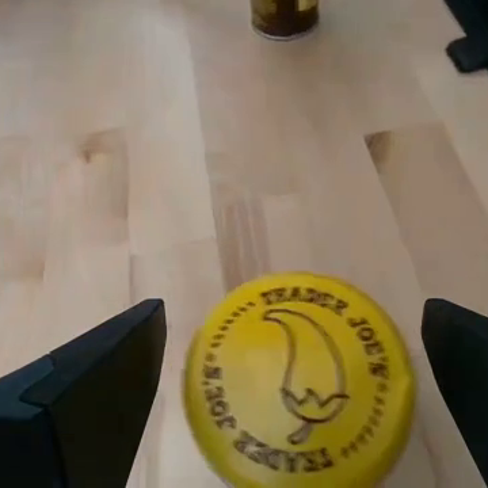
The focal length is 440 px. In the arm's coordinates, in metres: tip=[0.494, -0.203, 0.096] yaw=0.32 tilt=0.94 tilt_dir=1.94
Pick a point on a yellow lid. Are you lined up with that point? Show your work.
Yellow lid: at (297, 385)
Going straight down, the gripper lands at: (292, 325)
Offset right in the image ≈ 0.000 m
Offset up in the image ≈ -0.019 m
Image right, in the arm's axes = (cos(yaw), sin(yaw)) = (cos(0.32), sin(0.32)) = (0.949, 0.315)
Image up, in the arm's axes = (-sin(yaw), cos(yaw)) = (-0.315, 0.949)
Move = offset right * image right + offset up * image up = 0.000 * (0.949, 0.315) + (-0.019) * (-0.315, 0.949) = (0.006, -0.018) m
Goal = tip + move = (0.494, -0.203) + (0.006, -0.018) = (0.500, -0.221) m
Length of the move = sqrt(0.006^2 + (-0.018)^2) = 0.019 m
Lined up (within 0.02 m)? 0.019 < 0.02, so yes
